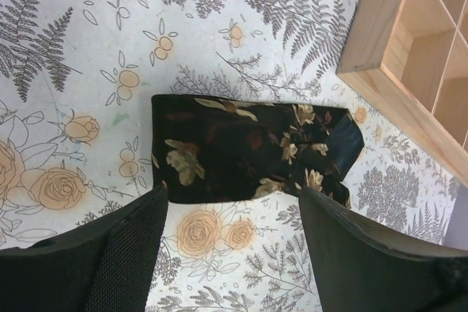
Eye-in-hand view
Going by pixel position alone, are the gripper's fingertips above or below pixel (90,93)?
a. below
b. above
a. below
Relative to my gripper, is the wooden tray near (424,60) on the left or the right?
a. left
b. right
b. right
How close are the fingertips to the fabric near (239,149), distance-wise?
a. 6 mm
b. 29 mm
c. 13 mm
b. 29 mm
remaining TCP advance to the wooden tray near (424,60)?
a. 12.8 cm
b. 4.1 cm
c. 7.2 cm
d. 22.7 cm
d. 22.7 cm
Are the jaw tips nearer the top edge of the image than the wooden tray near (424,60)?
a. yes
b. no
b. no
